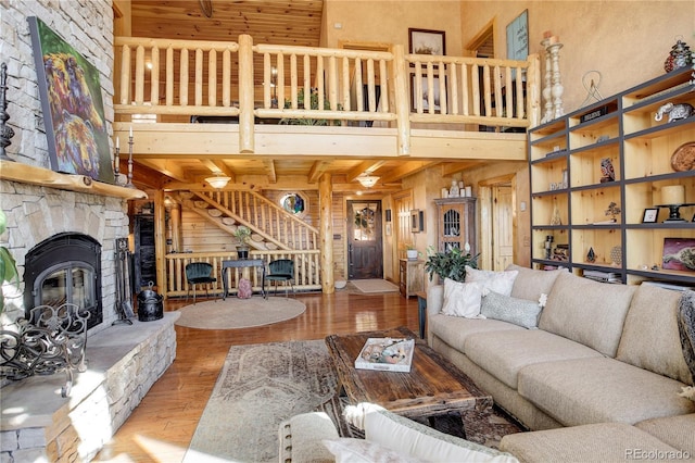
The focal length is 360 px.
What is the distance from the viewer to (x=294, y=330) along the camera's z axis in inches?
184

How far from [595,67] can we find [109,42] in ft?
15.7

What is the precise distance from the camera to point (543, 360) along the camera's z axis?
2262 mm

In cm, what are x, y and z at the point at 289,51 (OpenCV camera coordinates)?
(-62, -191, 388)

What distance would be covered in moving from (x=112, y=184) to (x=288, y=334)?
8.27 feet

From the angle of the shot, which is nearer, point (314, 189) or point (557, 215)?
point (557, 215)

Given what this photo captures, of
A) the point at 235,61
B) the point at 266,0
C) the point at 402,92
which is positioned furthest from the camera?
the point at 235,61

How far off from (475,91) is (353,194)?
4.99 m

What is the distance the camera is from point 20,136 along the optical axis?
228 centimetres

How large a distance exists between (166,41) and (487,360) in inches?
162

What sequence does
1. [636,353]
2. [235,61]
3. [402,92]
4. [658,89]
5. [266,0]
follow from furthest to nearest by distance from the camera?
[235,61] → [266,0] → [402,92] → [658,89] → [636,353]

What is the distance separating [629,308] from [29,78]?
411 cm

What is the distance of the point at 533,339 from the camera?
8.56 ft

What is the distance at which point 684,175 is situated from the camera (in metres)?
2.64

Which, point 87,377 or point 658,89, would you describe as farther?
point 658,89

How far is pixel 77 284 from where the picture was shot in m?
2.95

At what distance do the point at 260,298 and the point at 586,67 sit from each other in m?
5.92

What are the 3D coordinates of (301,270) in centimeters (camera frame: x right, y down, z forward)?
(-97, 81, 766)

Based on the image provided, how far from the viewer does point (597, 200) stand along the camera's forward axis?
12.3 feet

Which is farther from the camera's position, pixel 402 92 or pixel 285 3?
pixel 285 3

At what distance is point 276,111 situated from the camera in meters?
3.77

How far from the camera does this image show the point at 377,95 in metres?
5.50

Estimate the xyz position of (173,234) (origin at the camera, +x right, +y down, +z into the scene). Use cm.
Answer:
(-384, 6, 805)
